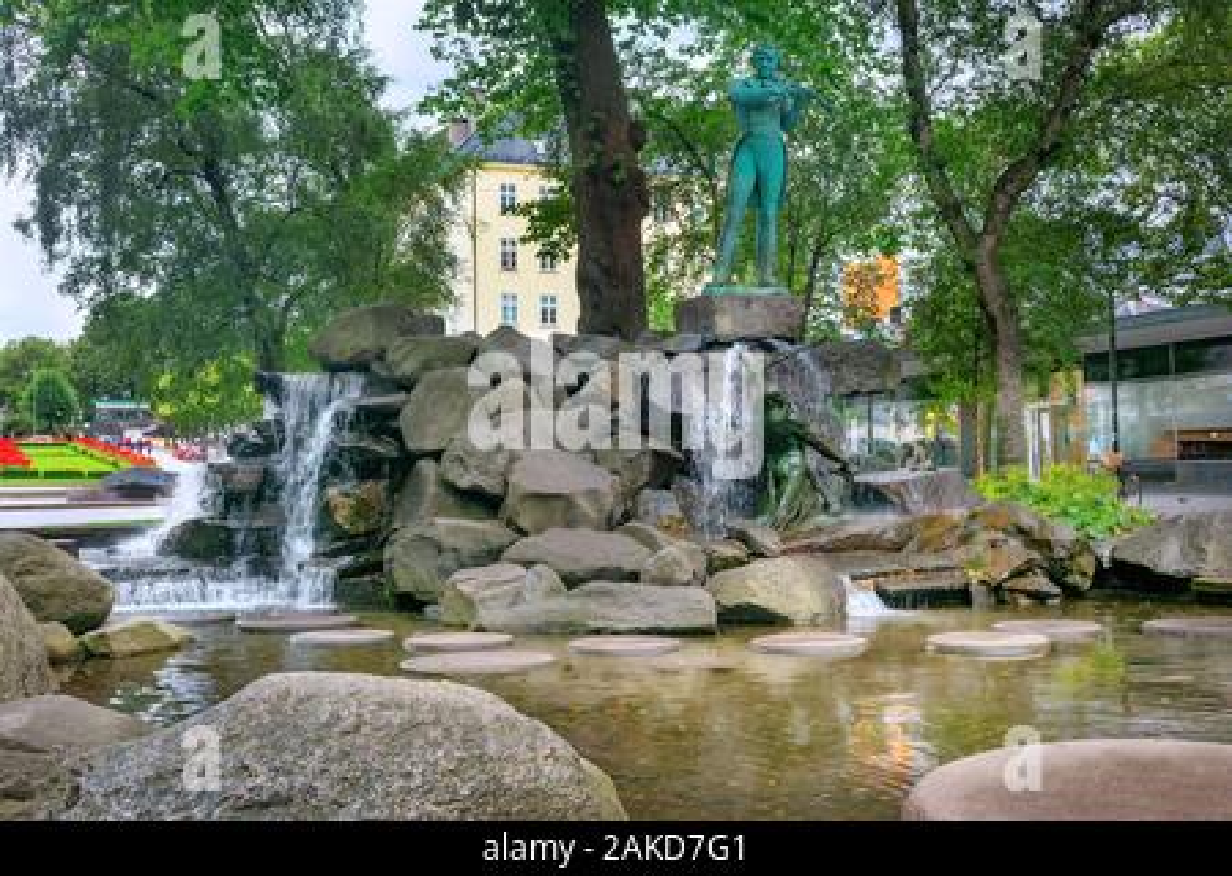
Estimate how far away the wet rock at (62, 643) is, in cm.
927.3
